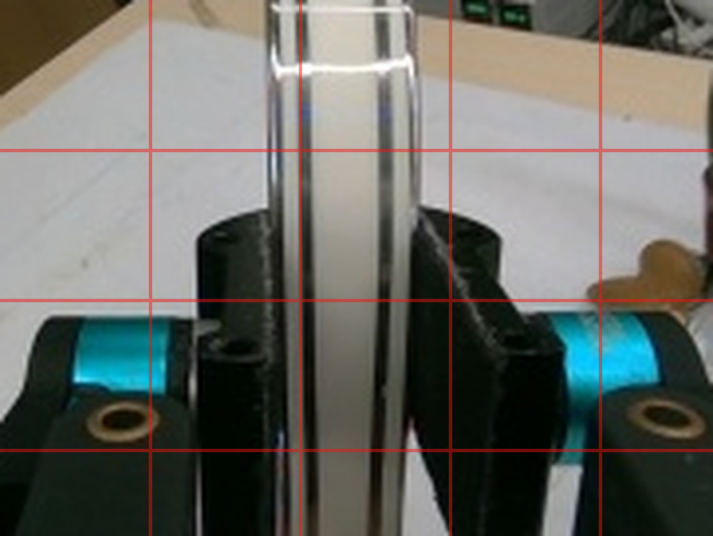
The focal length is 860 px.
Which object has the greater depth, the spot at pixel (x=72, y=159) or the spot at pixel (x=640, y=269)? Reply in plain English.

Depth comparison of the spot at pixel (x=72, y=159) and the spot at pixel (x=640, y=269): the farther is the spot at pixel (x=72, y=159).

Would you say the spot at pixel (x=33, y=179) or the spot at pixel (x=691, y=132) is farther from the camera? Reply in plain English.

As for the spot at pixel (x=33, y=179) and the spot at pixel (x=691, y=132), the farther away is the spot at pixel (x=33, y=179).

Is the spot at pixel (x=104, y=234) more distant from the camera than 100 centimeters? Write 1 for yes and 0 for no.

0

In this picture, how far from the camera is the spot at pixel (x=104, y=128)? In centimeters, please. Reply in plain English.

The spot at pixel (x=104, y=128) is at a depth of 56.0 centimeters.

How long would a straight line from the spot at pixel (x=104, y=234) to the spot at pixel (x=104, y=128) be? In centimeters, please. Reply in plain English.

The distance of the spot at pixel (x=104, y=234) from the spot at pixel (x=104, y=128) is about 11.6 centimeters.

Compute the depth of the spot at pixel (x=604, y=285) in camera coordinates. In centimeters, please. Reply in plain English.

The spot at pixel (x=604, y=285) is at a depth of 35.1 centimeters.

